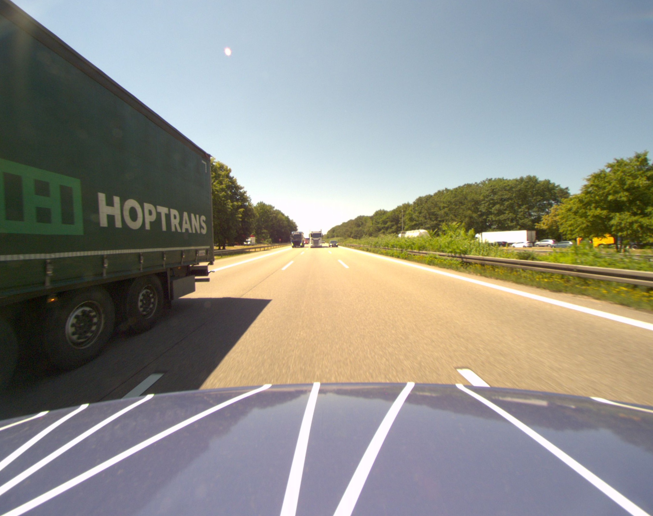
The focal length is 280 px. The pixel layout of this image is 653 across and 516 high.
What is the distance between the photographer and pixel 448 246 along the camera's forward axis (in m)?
15.0

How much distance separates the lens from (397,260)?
794 inches

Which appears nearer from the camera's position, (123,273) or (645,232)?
(123,273)

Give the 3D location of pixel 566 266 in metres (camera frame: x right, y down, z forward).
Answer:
(7.12, 0.22, 8.56)

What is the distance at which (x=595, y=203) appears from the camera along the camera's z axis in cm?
3018

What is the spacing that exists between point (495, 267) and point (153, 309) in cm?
1116

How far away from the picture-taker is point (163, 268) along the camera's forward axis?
524cm

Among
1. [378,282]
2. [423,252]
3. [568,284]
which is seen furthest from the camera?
[423,252]

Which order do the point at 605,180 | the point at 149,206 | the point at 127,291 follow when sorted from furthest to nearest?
the point at 605,180 → the point at 149,206 → the point at 127,291

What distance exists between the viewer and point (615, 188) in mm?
28962

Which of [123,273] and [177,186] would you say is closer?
[123,273]

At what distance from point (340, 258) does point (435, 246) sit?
8.54 m

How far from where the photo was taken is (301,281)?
11343mm

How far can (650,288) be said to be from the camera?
19.4 ft

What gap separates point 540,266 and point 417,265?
25.0ft

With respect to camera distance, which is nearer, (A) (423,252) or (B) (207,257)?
(B) (207,257)

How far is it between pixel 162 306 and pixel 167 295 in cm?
32

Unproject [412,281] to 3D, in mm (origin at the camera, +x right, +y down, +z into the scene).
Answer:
(3181, 852, 10537)

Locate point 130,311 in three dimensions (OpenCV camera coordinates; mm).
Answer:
(-3178, 858, 4415)

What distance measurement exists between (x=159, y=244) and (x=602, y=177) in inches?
1638

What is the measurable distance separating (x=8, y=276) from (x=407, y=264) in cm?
1660

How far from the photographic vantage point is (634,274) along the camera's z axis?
6.59m

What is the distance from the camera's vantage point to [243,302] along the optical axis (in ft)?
24.9
